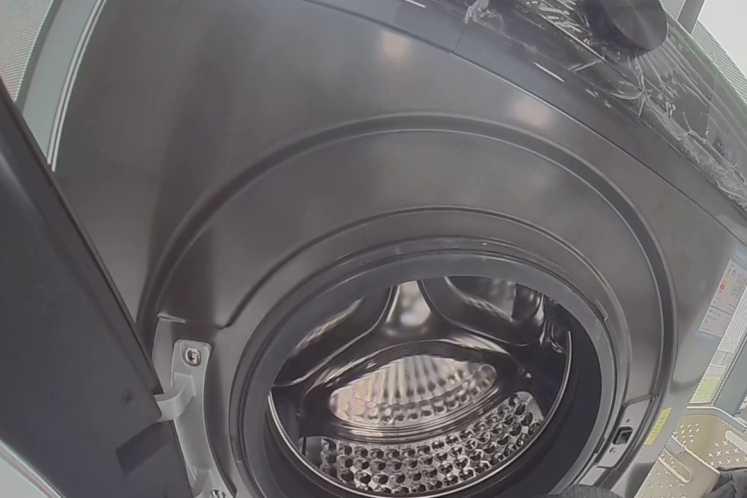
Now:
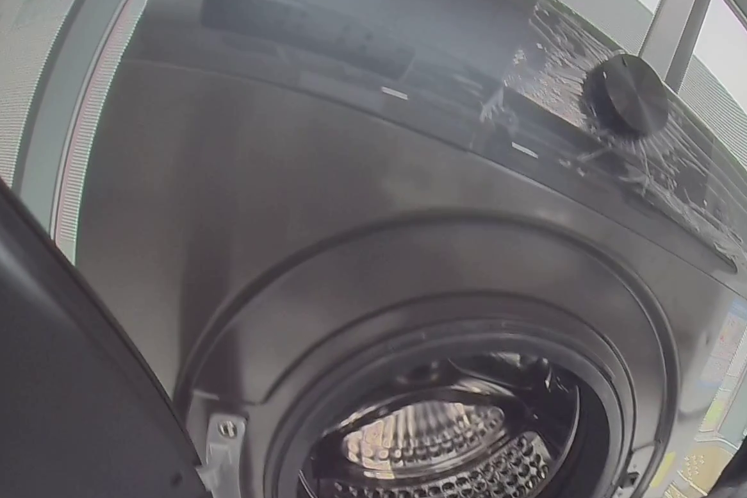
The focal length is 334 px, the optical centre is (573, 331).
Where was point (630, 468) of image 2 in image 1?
[623, 423]
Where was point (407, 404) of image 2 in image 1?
[396, 357]
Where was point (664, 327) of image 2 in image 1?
[661, 266]
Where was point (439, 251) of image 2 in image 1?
[418, 159]
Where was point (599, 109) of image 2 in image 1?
[592, 20]
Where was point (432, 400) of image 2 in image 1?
[423, 354]
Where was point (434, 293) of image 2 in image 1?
[411, 205]
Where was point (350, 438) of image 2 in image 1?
[338, 393]
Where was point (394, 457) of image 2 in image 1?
[384, 415]
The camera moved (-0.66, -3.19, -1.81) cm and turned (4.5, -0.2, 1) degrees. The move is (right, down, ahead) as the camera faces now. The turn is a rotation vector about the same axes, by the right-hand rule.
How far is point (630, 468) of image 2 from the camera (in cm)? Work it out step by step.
Same point in image 1: (623, 423)
Lens distortion: too large to triangulate
Depth by eye: about 37.2 cm
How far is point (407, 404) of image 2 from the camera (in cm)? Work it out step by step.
Same point in image 1: (396, 357)
Lens distortion: too large to triangulate
Depth by eye: about 49.2 cm
